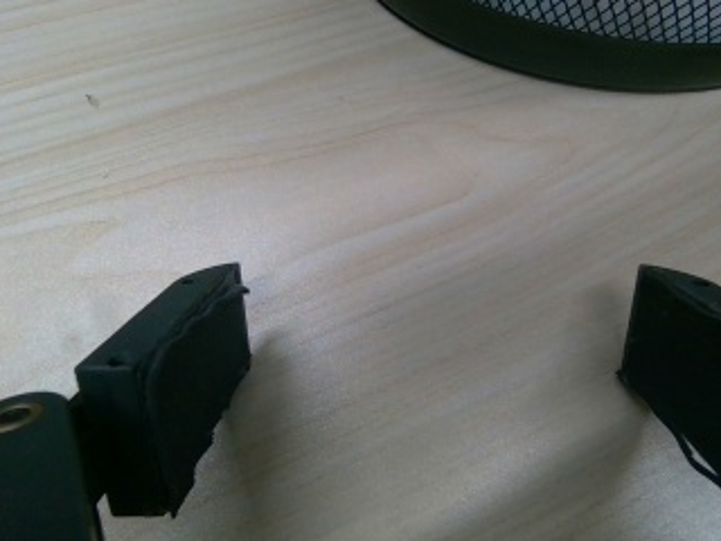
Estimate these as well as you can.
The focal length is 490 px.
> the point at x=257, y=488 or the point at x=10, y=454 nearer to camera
point at x=10, y=454
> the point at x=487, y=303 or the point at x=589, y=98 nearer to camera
point at x=487, y=303
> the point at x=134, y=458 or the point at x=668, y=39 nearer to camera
point at x=134, y=458
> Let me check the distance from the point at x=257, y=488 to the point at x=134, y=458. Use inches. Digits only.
1.4
